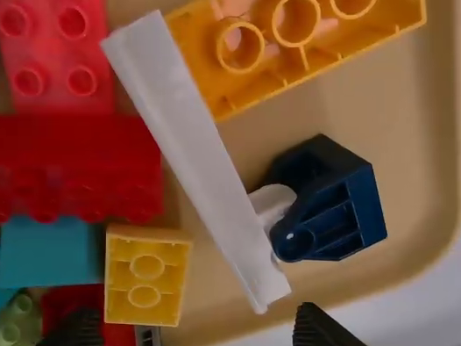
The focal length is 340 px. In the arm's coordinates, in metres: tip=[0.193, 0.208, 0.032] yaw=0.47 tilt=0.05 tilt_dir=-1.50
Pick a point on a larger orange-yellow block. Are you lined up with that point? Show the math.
Larger orange-yellow block: pixel (287, 42)
Going straight down, the gripper lands at: (200, 246)
Gap right in the image ≈ 0.025 m
Gap up in the image ≈ 0.068 m
Image right, in the arm's axes = (cos(yaw), sin(yaw)) = (cos(0.47), sin(0.47)) = (0.892, 0.453)
Image up, in the arm's axes = (-sin(yaw), cos(yaw)) = (-0.453, 0.892)
Move = gap right × image right + gap up × image up = 0.025 × (0.892, 0.453) + 0.068 × (-0.453, 0.892) = (-0.009, 0.072) m
Goal = tip + move = (0.193, 0.208) + (-0.009, 0.072) = (0.184, 0.280) m
Distance to move = √((-0.009)² + 0.072²) = 0.073 m
Lined up (within 0.02 m)? 0.073 ≥ 0.02, so no
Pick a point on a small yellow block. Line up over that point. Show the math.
Small yellow block: pixel (146, 276)
Going straight down, the gripper lands at: (200, 246)
Gap right in the image ≈ -0.021 m
Gap up in the image ≈ -0.012 m
Image right, in the arm's axes = (cos(yaw), sin(yaw)) = (cos(0.47), sin(0.47)) = (0.892, 0.453)
Image up, in the arm's axes = (-sin(yaw), cos(yaw)) = (-0.453, 0.892)
Move = gap right × image right + gap up × image up = -0.021 × (0.892, 0.453) + (-0.012) × (-0.453, 0.892) = (-0.013, -0.020) m
Goal = tip + move = (0.193, 0.208) + (-0.013, -0.020) = (0.180, 0.188) m
Distance to move = √((-0.013)² + (-0.020)²) = 0.024 m
Lined up to begin with (within 0.02 m)? 0.024 ≥ 0.02, so no
